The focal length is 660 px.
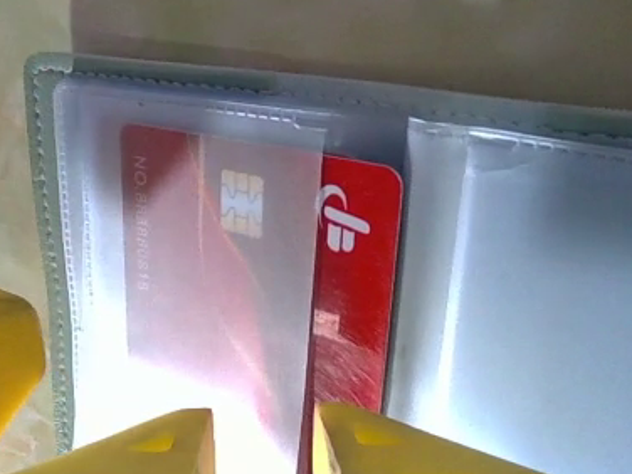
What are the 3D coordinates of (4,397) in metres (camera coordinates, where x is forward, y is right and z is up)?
(0.113, -0.055, -0.028)

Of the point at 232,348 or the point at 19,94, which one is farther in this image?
the point at 19,94

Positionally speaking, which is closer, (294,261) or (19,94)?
(294,261)

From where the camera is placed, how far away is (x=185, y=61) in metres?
0.119

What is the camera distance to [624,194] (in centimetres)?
8.4

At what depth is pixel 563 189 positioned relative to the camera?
0.283 ft

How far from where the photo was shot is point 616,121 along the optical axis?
8.8 cm

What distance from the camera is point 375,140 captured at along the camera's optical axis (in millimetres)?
95

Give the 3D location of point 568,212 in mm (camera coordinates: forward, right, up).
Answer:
(87, 32, 3)

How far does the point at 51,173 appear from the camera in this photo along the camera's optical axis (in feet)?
0.477

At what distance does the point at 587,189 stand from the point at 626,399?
0.093 feet

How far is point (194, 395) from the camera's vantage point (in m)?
0.124

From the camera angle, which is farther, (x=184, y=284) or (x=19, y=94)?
(x=19, y=94)

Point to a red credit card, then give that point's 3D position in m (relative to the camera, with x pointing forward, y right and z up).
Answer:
[357,281], at (0.101, 0.006, -0.007)

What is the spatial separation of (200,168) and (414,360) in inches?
1.79

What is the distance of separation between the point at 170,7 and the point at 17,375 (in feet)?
0.240

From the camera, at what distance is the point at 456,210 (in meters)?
0.093
